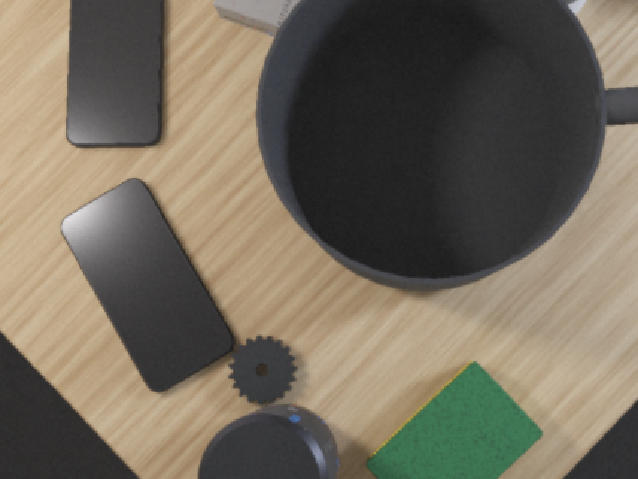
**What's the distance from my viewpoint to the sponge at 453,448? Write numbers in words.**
fifty-nine centimetres

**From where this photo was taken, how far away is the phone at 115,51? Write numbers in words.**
sixty-five centimetres

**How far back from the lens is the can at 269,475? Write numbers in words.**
fifty-one centimetres

